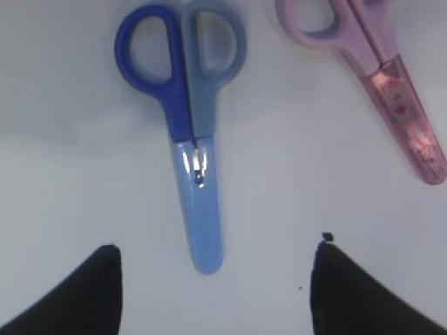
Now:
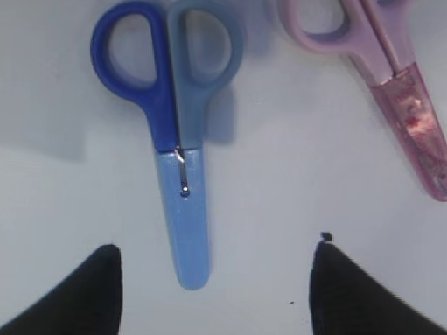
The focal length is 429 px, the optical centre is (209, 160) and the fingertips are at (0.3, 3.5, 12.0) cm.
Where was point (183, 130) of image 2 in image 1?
[196, 121]
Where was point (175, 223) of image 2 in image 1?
[190, 209]
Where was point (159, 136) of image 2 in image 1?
[175, 127]
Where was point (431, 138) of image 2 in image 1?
[418, 125]
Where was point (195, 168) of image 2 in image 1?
[207, 156]
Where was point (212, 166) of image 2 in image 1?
[221, 157]
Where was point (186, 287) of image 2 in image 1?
[201, 271]
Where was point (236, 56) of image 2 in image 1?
[241, 52]
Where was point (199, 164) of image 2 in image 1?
[211, 152]
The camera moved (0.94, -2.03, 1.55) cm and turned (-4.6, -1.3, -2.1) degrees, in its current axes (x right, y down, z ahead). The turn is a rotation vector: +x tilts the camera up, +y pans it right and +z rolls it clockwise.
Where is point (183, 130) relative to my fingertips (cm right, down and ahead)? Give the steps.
Match in image 1: (196, 121)
Lens distortion: small
With the camera's turn undone = (196, 121) rotated by (4.6, 1.3, 2.1) degrees = (208, 86)
Parallax in y = 86 - 130 = -44 px
Pixels from centre = 86 - 160 = -74 px
Depth = (focal length * move down - pixels from centre * move ahead) / parallax = (429 * (-2.03) - (-74) * 1.55) / (-44) = (-870.87 - (-114.7)) / (-44) = -756.17 / (-44) = 17.2 cm
Right of the camera = (x - centre x) * depth / focal length = (183 - 209) * 17.2 / 429 = -1.0 cm
Down from the camera = (y - centre y) * depth / focal length = (130 - 160) * 17.2 / 429 = -1.2 cm
From the fingertips = (right, down, depth) - fingertips = (-1.0, -1.2, 17.2) - (0.3, 3.5, 12.0) = (-1.3, -4.7, 5.2) cm
Would closing now pinch that exact spot? no
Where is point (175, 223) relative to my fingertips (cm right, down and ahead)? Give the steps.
Match in image 1: (190, 209)
Lens distortion: small
With the camera's turn undone = (190, 209) rotated by (4.6, 1.3, 2.1) degrees = (199, 174)
Parallax in y = 174 - 223 = -49 px
Pixels from centre = 174 - 160 = 14 px
Depth = (focal length * move down - pixels from centre * move ahead) / parallax = (429 * (-2.03) - 14 * 1.55) / (-49) = (-870.87 - 21.7) / (-49) = -892.57 / (-49) = 18.2 cm
Right of the camera = (x - centre x) * depth / focal length = (175 - 209) * 18.2 / 429 = -1.4 cm
Down from the camera = (y - centre y) * depth / focal length = (223 - 160) * 18.2 / 429 = 2.7 cm
From the fingertips = (right, down, depth) - fingertips = (-1.4, 2.7, 18.2) - (0.3, 3.5, 12.0) = (-1.7, -0.8, 6.2) cm
Would closing now pinch that exact spot? no
